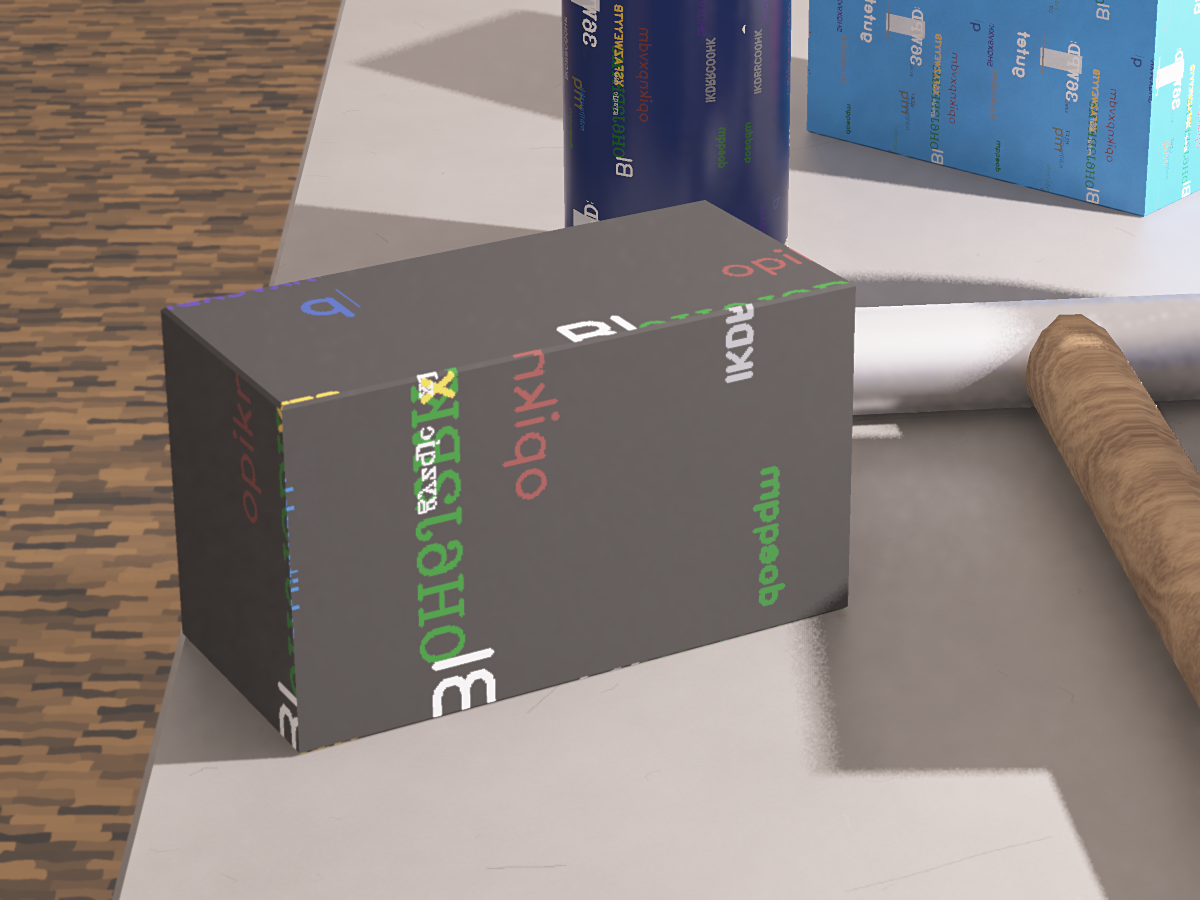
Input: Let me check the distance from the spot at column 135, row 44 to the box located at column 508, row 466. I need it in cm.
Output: Straight line: 278.6cm.
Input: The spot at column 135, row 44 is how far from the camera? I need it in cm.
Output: Somewhere near 337.2cm.
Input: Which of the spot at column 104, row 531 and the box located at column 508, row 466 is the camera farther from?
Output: The spot at column 104, row 531 sits farther back.
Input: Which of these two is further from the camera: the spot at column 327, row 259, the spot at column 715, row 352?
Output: The spot at column 327, row 259 is further.
